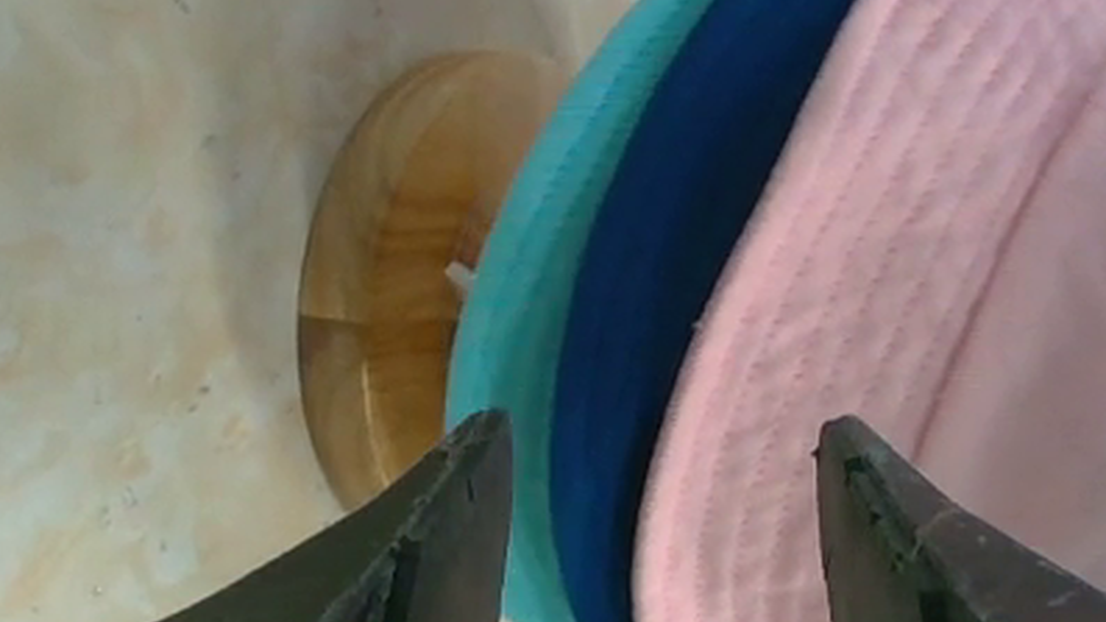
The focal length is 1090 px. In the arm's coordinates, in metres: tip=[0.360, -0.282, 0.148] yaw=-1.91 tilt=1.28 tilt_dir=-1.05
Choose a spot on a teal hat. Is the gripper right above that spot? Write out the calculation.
Teal hat: pixel (550, 302)
Going straight down, the gripper lands at: (43, 389)
Offset right in the image ≈ 0.044 m
Offset up in the image ≈ 0.017 m
Image right, in the arm's axes = (cos(yaw), sin(yaw)) = (cos(-1.91), sin(-1.91)) = (-0.333, -0.943)
Image up, in the arm's axes = (-sin(yaw), cos(yaw)) = (0.943, -0.333)
Move = offset right × image right + offset up × image up = 0.044 × (-0.333, -0.943) + 0.017 × (0.943, -0.333) = (0.001, -0.047) m
Goal = tip + move = (0.360, -0.282) + (0.001, -0.047) = (0.361, -0.329) m
Length of the move = √(0.001² + (-0.047)²) = 0.047 m
Lined up (within 0.02 m)? 0.047 ≥ 0.02, so no
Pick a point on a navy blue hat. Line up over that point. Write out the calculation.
Navy blue hat: pixel (703, 218)
Going straight down, the gripper lands at: (43, 389)
Offset right in the image ≈ 0.054 m
Offset up in the image ≈ 0.032 m
Image right, in the arm's axes = (cos(yaw), sin(yaw)) = (cos(-1.91), sin(-1.91)) = (-0.333, -0.943)
Image up, in the arm's axes = (-sin(yaw), cos(yaw)) = (0.943, -0.333)
Move = offset right × image right + offset up × image up = 0.054 × (-0.333, -0.943) + 0.032 × (0.943, -0.333) = (0.012, -0.062) m
Goal = tip + move = (0.360, -0.282) + (0.012, -0.062) = (0.372, -0.344) m
Length of the move = √(0.012² + (-0.062)²) = 0.063 m
Lined up to begin with (within 0.02 m)? 0.063 ≥ 0.02, so no
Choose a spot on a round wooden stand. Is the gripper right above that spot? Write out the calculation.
Round wooden stand: pixel (383, 302)
Going straight down, the gripper lands at: (43, 389)
Offset right in the image ≈ 0.078 m
Offset up in the image ≈ 0.014 m
Image right, in the arm's axes = (cos(yaw), sin(yaw)) = (cos(-1.91), sin(-1.91)) = (-0.333, -0.943)
Image up, in the arm's axes = (-sin(yaw), cos(yaw)) = (0.943, -0.333)
Move = offset right × image right + offset up × image up = 0.078 × (-0.333, -0.943) + 0.014 × (0.943, -0.333) = (-0.013, -0.078) m
Goal = tip + move = (0.360, -0.282) + (-0.013, -0.078) = (0.347, -0.360) m
Length of the move = √((-0.013)² + (-0.078)²) = 0.079 m
Lined up (within 0.02 m)? 0.079 ≥ 0.02, so no
